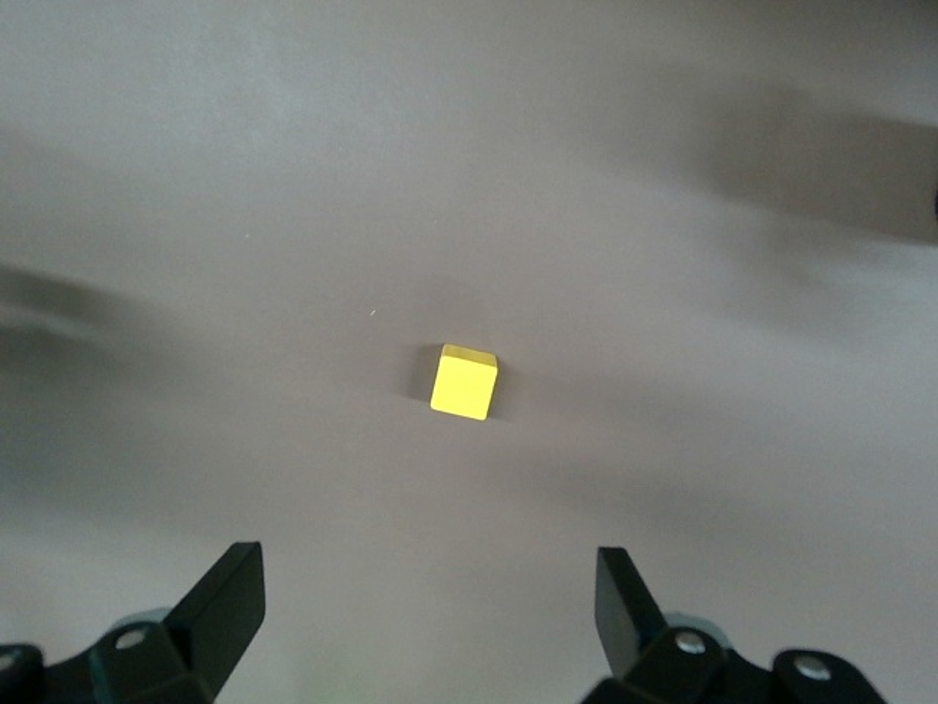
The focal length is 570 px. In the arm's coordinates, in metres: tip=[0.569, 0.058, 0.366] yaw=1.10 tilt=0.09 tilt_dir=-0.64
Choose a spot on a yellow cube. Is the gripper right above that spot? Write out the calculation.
Yellow cube: pixel (466, 373)
Where the gripper would land: (462, 337)
Offset right in the image ≈ 0.005 m
Offset up in the image ≈ -0.022 m
Image right, in the arm's axes = (cos(yaw), sin(yaw)) = (cos(1.10), sin(1.10)) = (0.454, 0.891)
Image up, in the arm's axes = (-sin(yaw), cos(yaw)) = (-0.891, 0.454)
Move = offset right × image right + offset up × image up = 0.005 × (0.454, 0.891) + (-0.022) × (-0.891, 0.454) = (0.022, -0.006) m
Goal = tip + move = (0.569, 0.058) + (0.022, -0.006) = (0.591, 0.052) m
Distance to move = √(0.022² + (-0.006)²) = 0.023 m
Lined up (within 0.02 m)? 0.023 ≥ 0.02, so no
